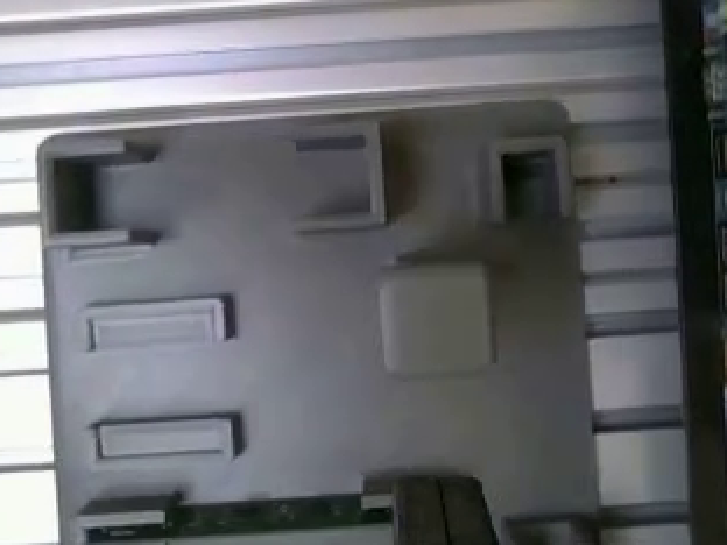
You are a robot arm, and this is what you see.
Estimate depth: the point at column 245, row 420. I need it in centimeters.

Approximately 37.2 cm

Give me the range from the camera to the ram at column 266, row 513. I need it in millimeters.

Approximately 371 mm

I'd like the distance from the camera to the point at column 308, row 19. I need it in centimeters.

Approximately 37.8 cm

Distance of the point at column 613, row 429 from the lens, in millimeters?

Approximately 381 mm

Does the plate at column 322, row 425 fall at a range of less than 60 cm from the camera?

Yes

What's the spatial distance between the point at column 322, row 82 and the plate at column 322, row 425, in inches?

Approximately 5.5 in

